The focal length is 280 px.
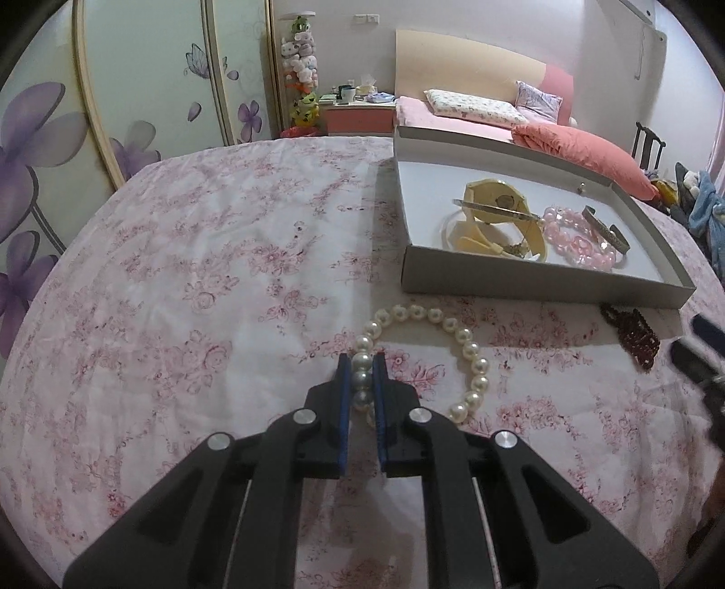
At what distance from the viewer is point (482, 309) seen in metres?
0.152

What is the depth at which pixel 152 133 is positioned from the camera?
2.148 feet

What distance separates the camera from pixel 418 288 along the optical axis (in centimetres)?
15.4

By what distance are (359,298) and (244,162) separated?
25.0 centimetres

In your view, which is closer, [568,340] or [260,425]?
[260,425]

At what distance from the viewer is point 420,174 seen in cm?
25.2

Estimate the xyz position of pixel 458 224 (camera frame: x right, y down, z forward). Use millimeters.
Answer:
(75, -56, 202)

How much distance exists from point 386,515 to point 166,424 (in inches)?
4.45

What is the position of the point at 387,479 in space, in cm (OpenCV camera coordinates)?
(1.1, 7.6, 9.7)

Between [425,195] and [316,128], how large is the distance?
6.063 feet

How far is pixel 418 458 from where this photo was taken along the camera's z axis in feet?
0.205

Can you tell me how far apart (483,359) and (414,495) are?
0.074 m

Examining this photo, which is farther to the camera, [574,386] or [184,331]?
[184,331]

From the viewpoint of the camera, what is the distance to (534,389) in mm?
119

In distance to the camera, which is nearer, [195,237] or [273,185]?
[195,237]

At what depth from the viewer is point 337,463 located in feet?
0.199

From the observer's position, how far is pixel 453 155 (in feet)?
0.882

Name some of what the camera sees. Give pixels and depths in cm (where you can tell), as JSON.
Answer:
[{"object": "pink bead bracelet", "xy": [576, 238]}, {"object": "floral cloth", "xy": [204, 281], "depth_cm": 16.5}, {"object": "grey tray", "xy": [521, 281], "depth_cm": 14.1}, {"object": "white pearl bracelet", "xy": [471, 350]}, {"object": "cream watch", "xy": [496, 213], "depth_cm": 15.8}]
